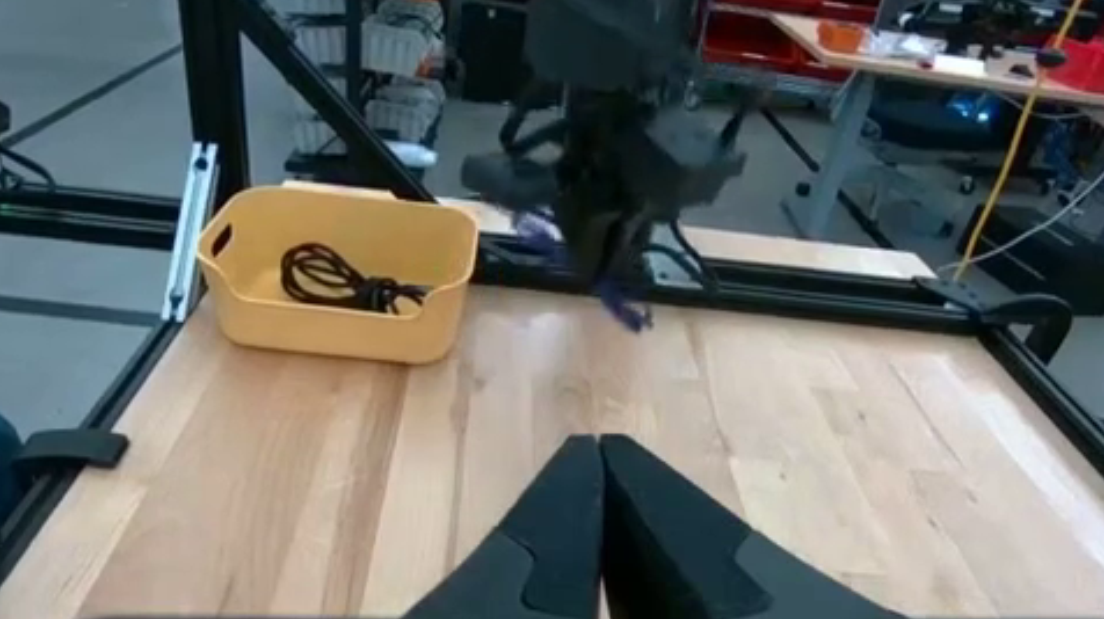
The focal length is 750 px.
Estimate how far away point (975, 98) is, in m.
3.003
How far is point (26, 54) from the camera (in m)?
3.323
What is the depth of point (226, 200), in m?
0.632
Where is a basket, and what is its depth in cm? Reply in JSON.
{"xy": [407, 239], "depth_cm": 61.9}
